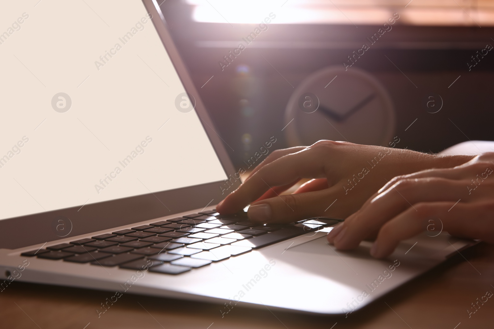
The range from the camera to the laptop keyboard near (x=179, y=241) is 394 mm.
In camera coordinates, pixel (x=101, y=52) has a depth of 500 mm.
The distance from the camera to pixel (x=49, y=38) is 456 mm.
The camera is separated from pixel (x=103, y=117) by 483 mm.
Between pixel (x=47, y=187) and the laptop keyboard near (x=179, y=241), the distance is 104 mm.
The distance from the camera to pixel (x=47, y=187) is 421 mm.
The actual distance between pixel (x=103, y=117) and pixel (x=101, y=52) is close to 57 mm.
